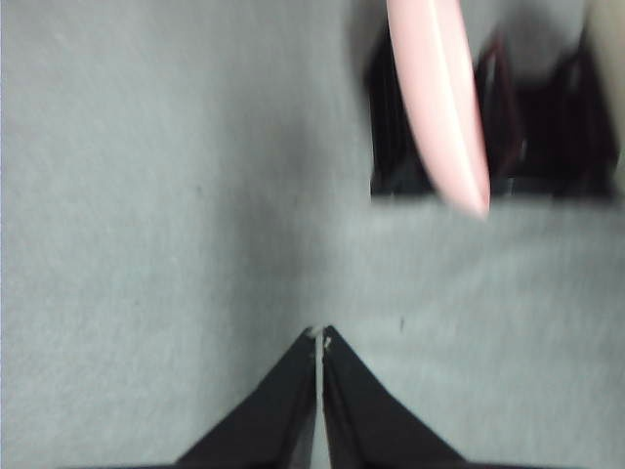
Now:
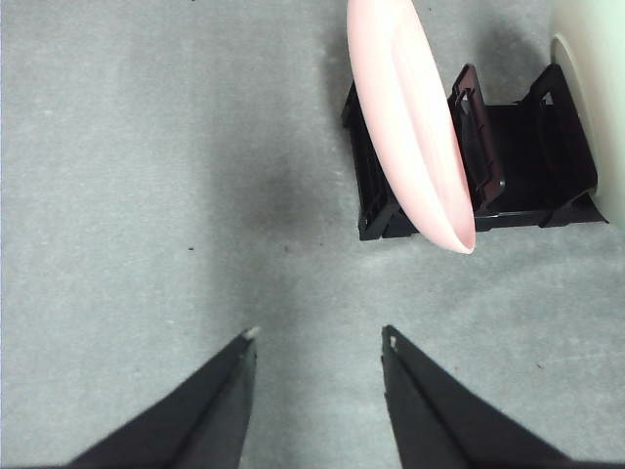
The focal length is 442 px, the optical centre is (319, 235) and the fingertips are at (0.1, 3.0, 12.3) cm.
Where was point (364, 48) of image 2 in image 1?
out of view
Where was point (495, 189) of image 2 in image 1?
[515, 150]
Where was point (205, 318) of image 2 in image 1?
[209, 259]
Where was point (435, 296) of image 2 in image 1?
[442, 258]
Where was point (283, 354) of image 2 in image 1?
[285, 301]
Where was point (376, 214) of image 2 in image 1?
[390, 169]
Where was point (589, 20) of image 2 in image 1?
out of view
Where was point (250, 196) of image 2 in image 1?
[262, 143]
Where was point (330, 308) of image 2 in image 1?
[336, 260]
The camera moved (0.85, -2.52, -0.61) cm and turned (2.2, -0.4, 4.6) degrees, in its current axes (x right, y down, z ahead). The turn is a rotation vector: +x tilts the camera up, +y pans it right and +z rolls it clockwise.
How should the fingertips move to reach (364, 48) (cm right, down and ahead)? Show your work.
Same point in image 1: out of view, so can't triangulate
Estimated depth ≈ 22.8 cm
Right of the camera = (x - centre x) × depth / focal length = (364 - 319) × 22.8 / 442 = 2.3 cm
Down from the camera = (y - centre y) × depth / focal length = (48 - 235) × 22.8 / 442 = -9.6 cm
From the fingertips = (right, down, depth) - fingertips = (2.3, -9.6, 22.8) - (0.1, 3.0, 12.3) = (2.2, -12.6, 10.5) cm
Between the fingers? no
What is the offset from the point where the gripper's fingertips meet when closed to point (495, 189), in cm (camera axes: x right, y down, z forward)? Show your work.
Same point in image 1: (515, 150)
Lens distortion: small
Corrected for the turn = (515, 150) rotated by (-2.2, 0.4, -4.6) degrees = (511, 152)
Parallax in y = 152 - 189 = -37 px
Pixels from centre = 152 - 235 = -83 px
Depth = (focal length × move down - pixels from centre × move ahead) / parallax = (442 × (-2.52) - (-83) × (-0.61)) / (-37) = (-1113.84 - 50.63) / (-37) = -1164.47 / (-37) = 31.5 cm
Right of the camera = (x - centre x) × depth / focal length = (495 - 319) × 31.5 / 442 = 12.5 cm
Down from the camera = (y - centre y) × depth / focal length = (189 - 235) × 31.5 / 442 = -3.3 cm
From the fingertips = (right, down, depth) - fingertips = (12.5, -3.3, 31.5) - (0.1, 3.0, 12.3) = (12.4, -6.3, 19.2) cm
Between the fingers? no
